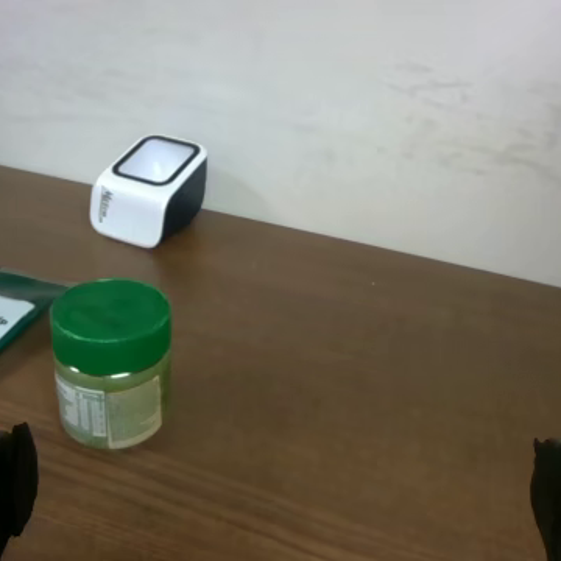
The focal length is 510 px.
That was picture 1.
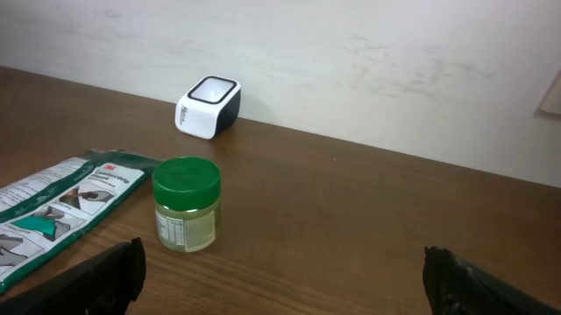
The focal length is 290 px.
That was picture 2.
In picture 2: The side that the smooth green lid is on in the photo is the left.
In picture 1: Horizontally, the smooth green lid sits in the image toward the left.
